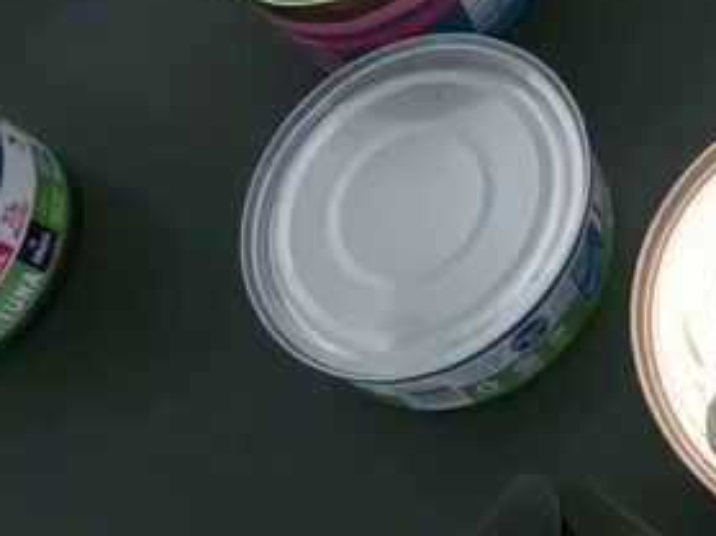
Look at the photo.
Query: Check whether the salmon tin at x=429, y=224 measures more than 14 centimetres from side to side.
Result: No
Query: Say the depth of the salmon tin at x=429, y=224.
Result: 0.182 metres
